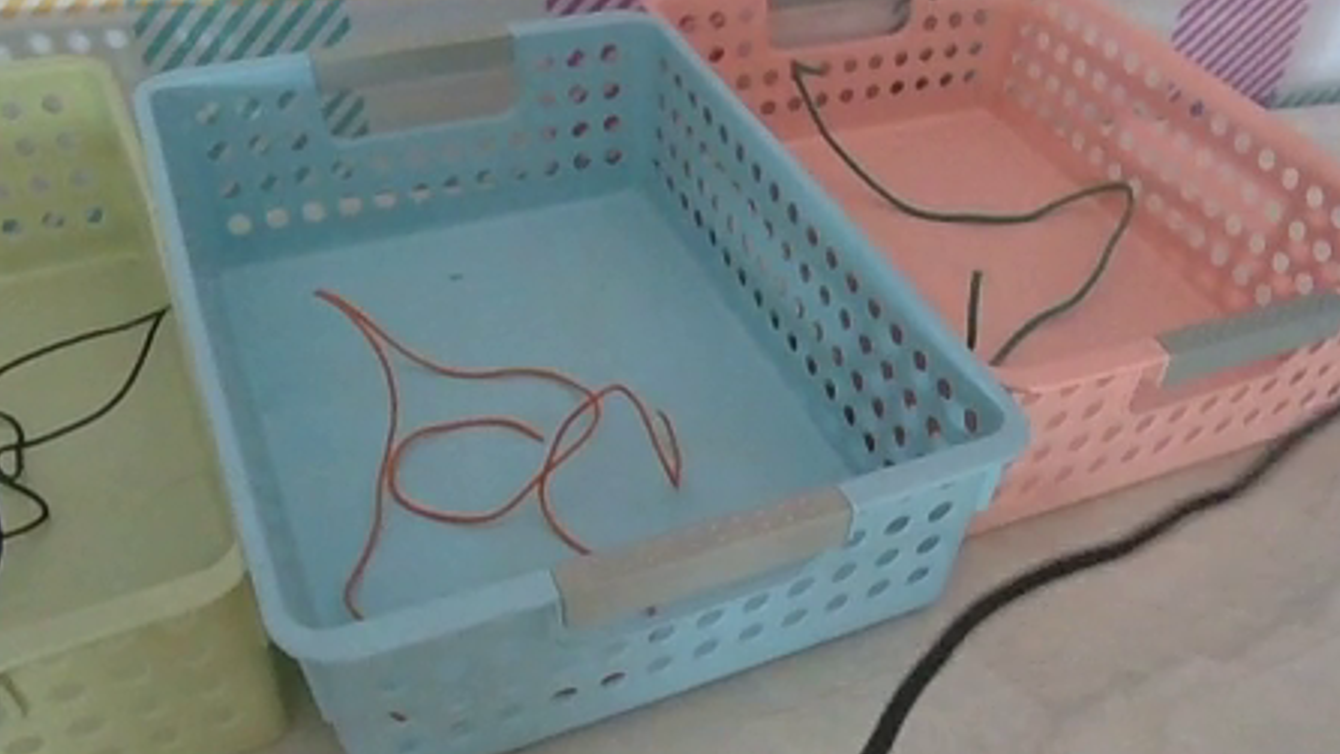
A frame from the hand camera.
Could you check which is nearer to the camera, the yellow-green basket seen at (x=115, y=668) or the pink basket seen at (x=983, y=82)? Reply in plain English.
Checking the yellow-green basket seen at (x=115, y=668) against the pink basket seen at (x=983, y=82), the one with less depth is the yellow-green basket.
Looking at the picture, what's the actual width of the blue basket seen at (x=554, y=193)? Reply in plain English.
The width across the blue basket seen at (x=554, y=193) works out to 0.208 m.
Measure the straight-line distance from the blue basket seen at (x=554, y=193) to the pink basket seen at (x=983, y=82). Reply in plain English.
The straight-line distance between the blue basket seen at (x=554, y=193) and the pink basket seen at (x=983, y=82) is 0.246 m.
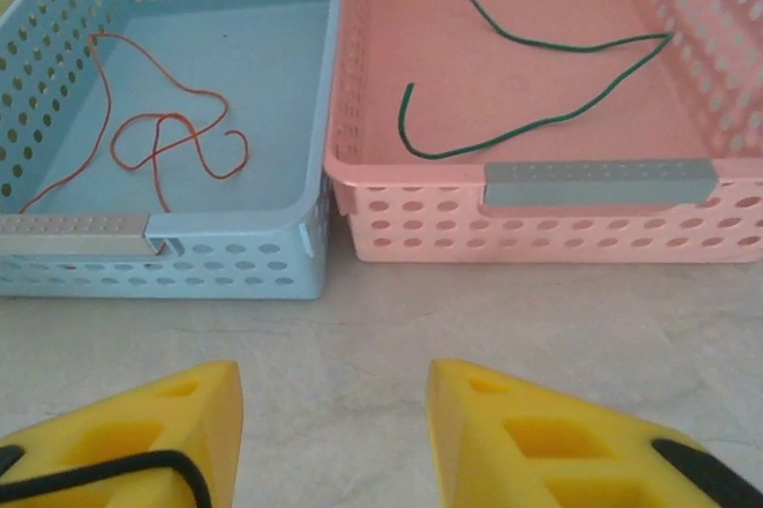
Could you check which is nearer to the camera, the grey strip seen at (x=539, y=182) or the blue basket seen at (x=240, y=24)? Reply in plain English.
Checking the grey strip seen at (x=539, y=182) against the blue basket seen at (x=240, y=24), the one with less depth is the grey strip.
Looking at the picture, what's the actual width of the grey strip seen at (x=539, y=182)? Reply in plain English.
The width across the grey strip seen at (x=539, y=182) works out to 0.016 m.
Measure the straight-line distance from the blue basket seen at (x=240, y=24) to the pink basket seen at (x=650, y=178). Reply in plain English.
The straight-line distance between the blue basket seen at (x=240, y=24) and the pink basket seen at (x=650, y=178) is 0.327 m.
